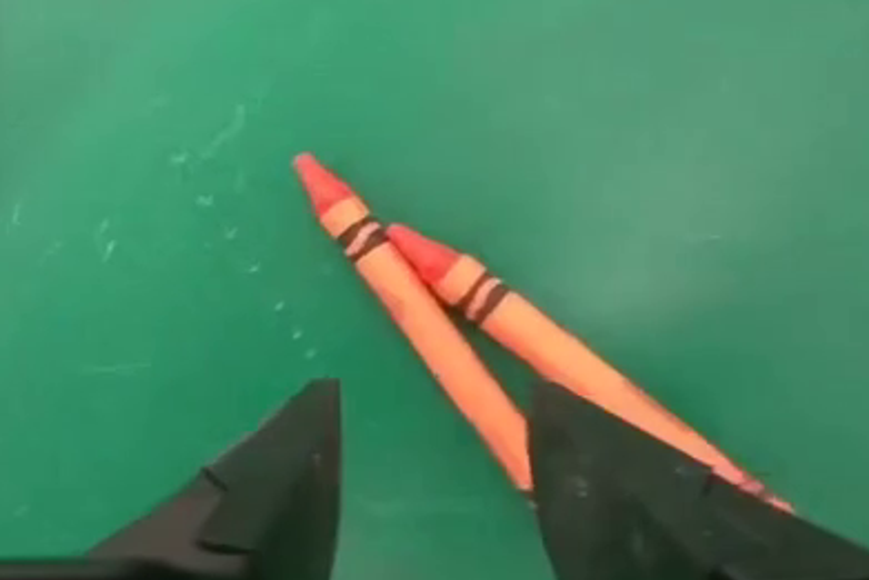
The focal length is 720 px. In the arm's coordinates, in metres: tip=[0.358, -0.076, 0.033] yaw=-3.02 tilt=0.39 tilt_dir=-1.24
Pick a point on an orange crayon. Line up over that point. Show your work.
Orange crayon: at (476, 392)
Going straight down, the gripper lands at: (437, 390)
Error right in the image ≈ 0.007 m
Error up in the image ≈ 0.000 m
Image right, in the arm's axes = (cos(yaw), sin(yaw)) = (cos(-3.02), sin(-3.02)) = (-0.993, -0.121)
Image up, in the arm's axes = (-sin(yaw), cos(yaw)) = (0.121, -0.993)
Move = error right * image right + error up * image up = 0.007 * (-0.993, -0.121) + 0.000 * (0.121, -0.993) = (-0.007, -0.001) m
Goal = tip + move = (0.358, -0.076) + (-0.007, -0.001) = (0.351, -0.077) m
Distance to move = sqrt((-0.007)^2 + (-0.001)^2) = 0.007 m
Lined up already (within 0.02 m)? 0.007 < 0.02, so yes
